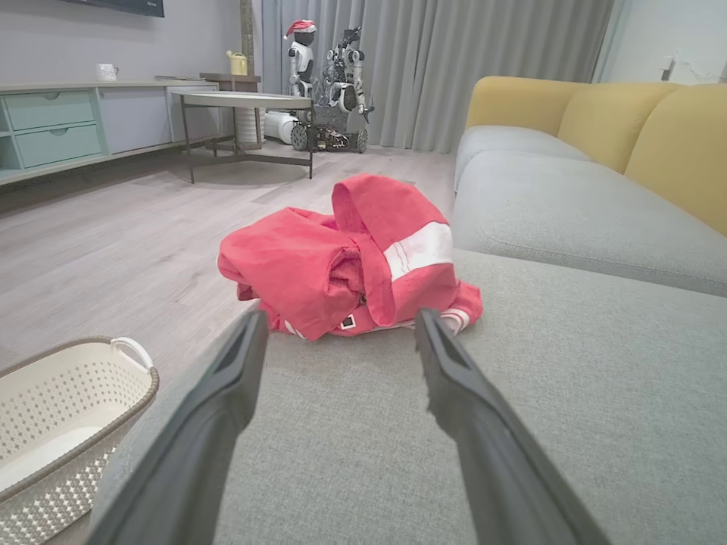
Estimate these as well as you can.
[request] depth from camera for the point at (248,464)
[reply] 0.23 m
[request] depth from camera for the point at (134,184)
[reply] 1.99 m
[request] depth from camera for the point at (381,206)
[reply] 0.33 m
[request] depth from camera for the point at (349,133)
[reply] 3.39 m
[request] depth from camera for the point at (702,325)
[reply] 0.39 m
[request] depth from camera for the point at (44,47)
[reply] 1.69 m
[request] How far is the point at (411,27) from me, looking through this camera?
[reply] 3.43 m
[request] need distance the point at (411,27) to the point at (248,464)
[reply] 4.00 m
